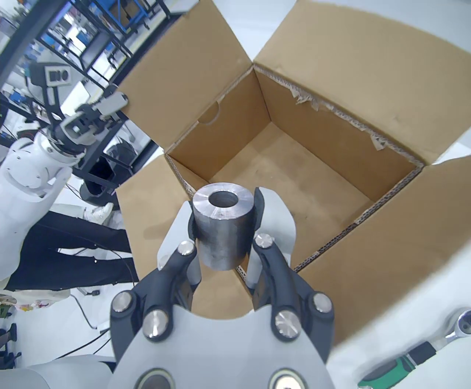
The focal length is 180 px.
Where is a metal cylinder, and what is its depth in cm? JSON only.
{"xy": [221, 231], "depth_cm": 10.1}
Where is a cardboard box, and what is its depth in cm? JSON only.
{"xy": [340, 116], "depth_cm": 23.4}
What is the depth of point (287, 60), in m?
0.283
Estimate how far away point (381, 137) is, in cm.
20.2
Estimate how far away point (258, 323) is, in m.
0.061
